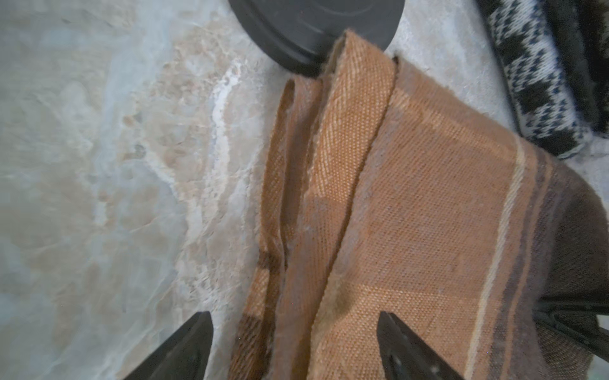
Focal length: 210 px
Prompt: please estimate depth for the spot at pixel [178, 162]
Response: 10.7 centimeters

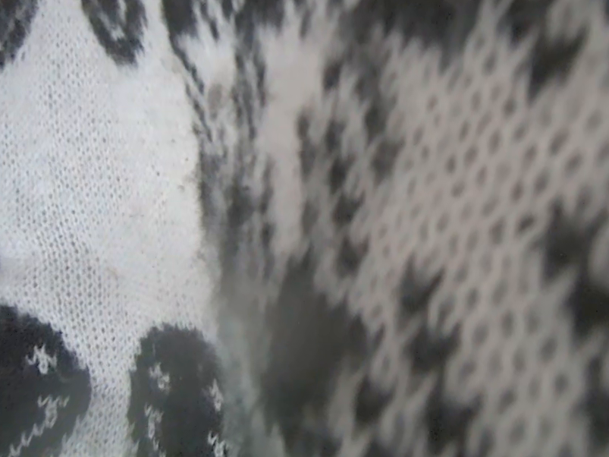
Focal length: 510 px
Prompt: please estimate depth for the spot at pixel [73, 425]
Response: 22.5 centimeters

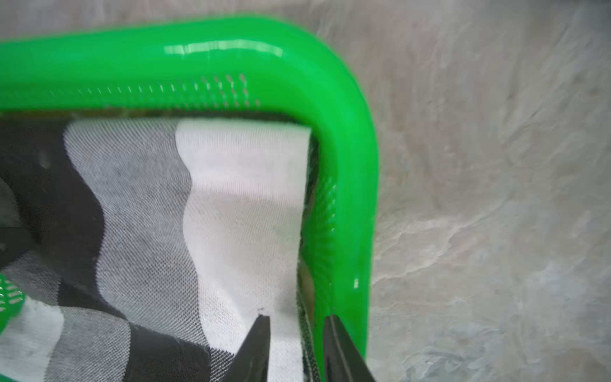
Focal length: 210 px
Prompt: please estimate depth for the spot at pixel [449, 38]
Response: 16.9 centimeters

